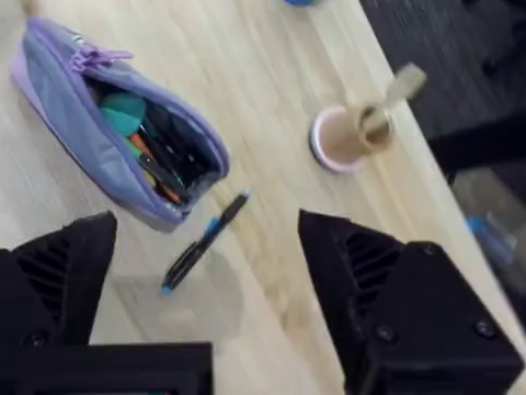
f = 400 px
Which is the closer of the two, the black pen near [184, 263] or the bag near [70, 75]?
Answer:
The bag
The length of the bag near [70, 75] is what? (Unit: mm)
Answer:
Around 202 millimeters
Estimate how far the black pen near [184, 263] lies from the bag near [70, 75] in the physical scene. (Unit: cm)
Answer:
Around 20.6 centimeters
